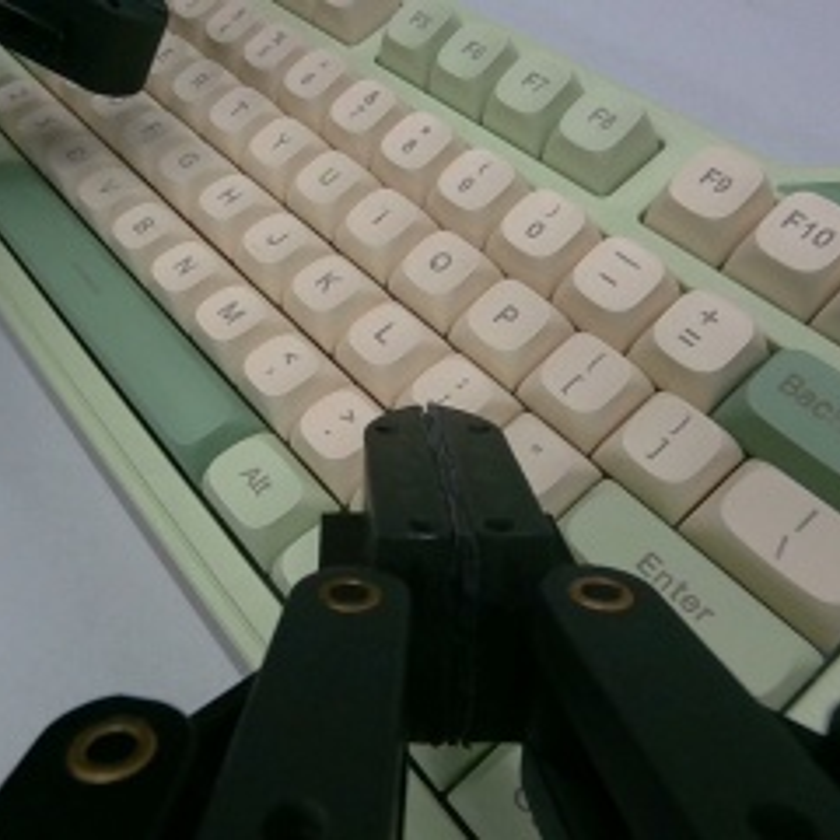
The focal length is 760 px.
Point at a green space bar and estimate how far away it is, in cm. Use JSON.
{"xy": [187, 404], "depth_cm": 15.1}
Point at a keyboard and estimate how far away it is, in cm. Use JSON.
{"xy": [383, 218], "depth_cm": 16.3}
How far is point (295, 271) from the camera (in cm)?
16.4
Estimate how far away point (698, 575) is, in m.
0.12
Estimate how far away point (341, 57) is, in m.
0.20
